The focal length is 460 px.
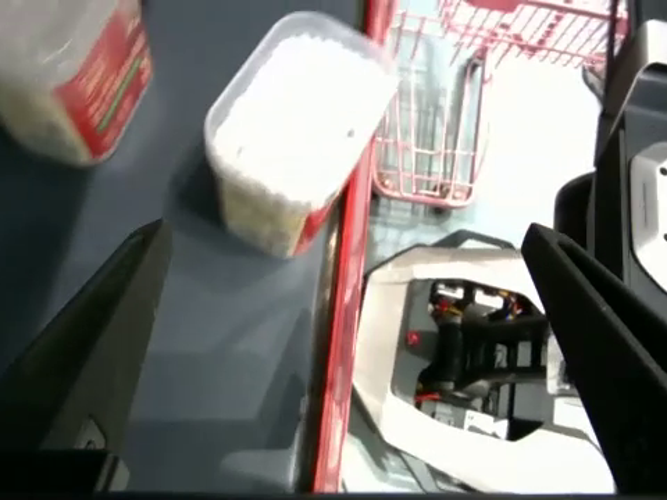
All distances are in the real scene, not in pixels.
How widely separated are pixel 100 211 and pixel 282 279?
0.102m

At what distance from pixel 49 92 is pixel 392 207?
3.557ft

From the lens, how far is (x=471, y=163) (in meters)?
1.289

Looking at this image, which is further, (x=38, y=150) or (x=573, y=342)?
(x=38, y=150)

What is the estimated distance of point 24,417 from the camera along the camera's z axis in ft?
0.217

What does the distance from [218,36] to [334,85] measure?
13.0 centimetres

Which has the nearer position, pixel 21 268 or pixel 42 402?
pixel 42 402

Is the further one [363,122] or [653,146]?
[653,146]

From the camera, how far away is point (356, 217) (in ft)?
0.895

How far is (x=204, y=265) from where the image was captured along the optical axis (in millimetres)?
235

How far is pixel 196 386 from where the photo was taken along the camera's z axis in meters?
0.210

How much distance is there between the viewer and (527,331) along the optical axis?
90.8cm

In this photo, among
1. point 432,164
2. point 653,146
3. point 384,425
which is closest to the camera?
point 653,146

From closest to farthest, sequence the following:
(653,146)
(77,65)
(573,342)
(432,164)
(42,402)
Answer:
(42,402)
(573,342)
(77,65)
(653,146)
(432,164)

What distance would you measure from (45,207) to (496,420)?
99.2cm

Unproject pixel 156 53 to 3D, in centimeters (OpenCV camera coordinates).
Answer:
(-10.8, -12.0, 27.4)

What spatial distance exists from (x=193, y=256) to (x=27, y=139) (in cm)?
10.7

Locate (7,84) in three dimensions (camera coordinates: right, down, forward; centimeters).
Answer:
(-13.3, -6.8, 18.0)

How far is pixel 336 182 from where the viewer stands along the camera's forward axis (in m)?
0.186

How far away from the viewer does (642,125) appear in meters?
0.411

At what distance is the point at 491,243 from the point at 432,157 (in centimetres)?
32.6

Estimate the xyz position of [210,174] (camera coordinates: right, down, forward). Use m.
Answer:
(-0.070, -0.043, 0.254)

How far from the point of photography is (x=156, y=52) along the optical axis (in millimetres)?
274
